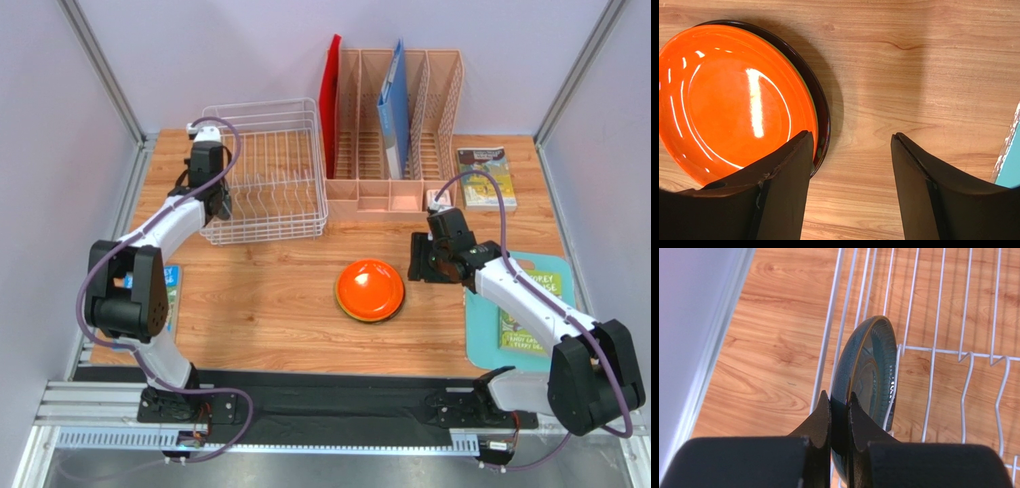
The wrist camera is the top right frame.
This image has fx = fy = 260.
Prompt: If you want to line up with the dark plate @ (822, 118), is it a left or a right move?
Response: Left

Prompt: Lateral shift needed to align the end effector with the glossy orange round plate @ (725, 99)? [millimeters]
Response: Left: 108 millimeters

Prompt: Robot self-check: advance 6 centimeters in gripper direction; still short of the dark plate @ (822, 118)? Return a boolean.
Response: False

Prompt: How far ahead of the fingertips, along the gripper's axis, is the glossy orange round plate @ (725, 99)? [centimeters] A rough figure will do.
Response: 6 centimeters

